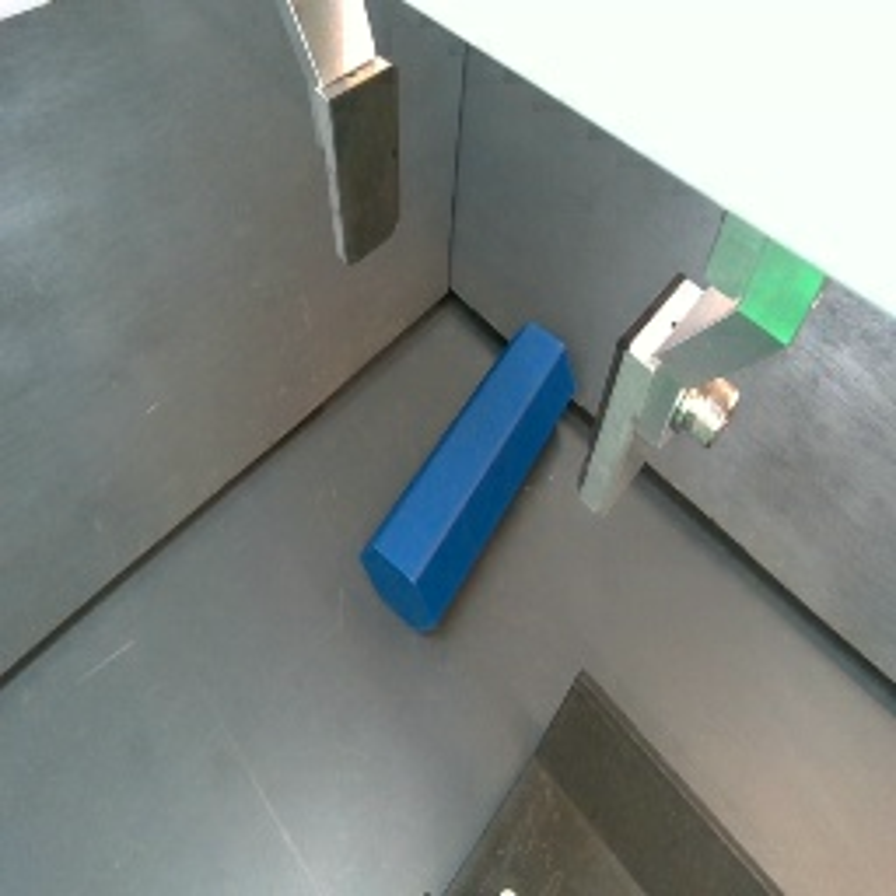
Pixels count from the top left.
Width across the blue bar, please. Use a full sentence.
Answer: The blue bar is roughly 4.8 cm across.
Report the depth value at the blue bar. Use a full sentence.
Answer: In this image, the depth of the blue bar is roughly 28.7 cm.
